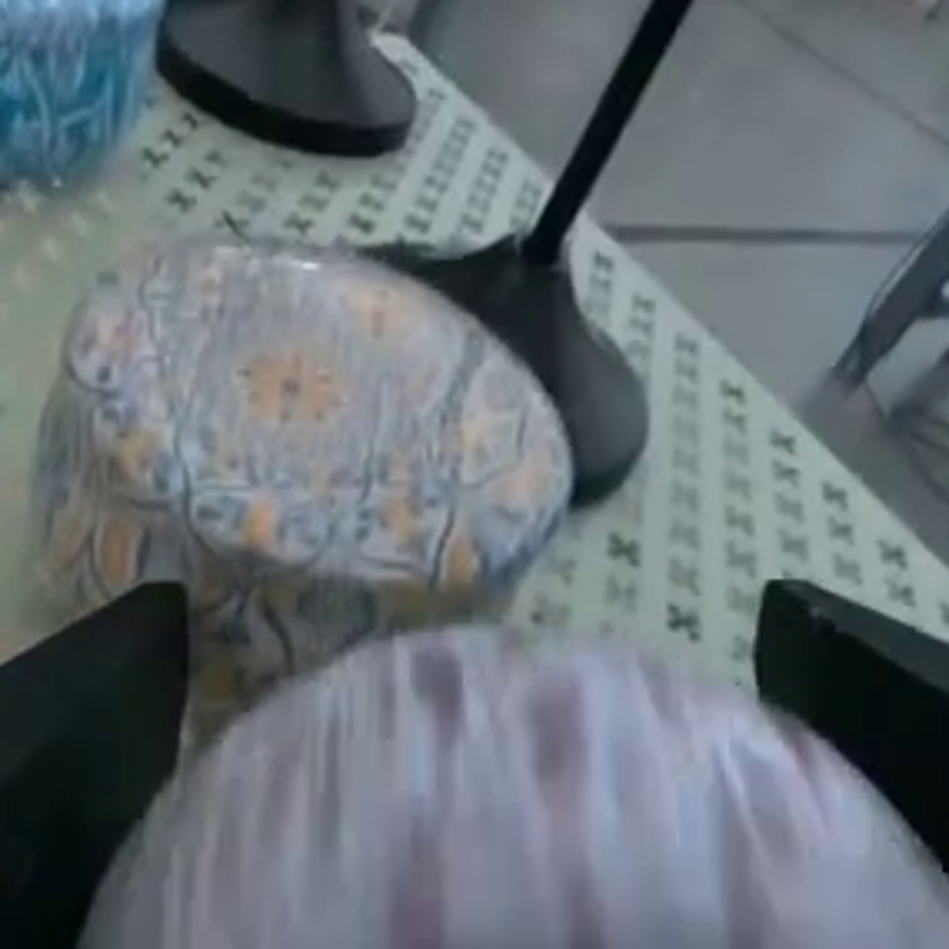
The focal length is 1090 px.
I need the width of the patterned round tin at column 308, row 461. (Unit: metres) Maybe 0.056 metres.
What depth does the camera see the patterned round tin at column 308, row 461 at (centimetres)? Around 11.7 centimetres.
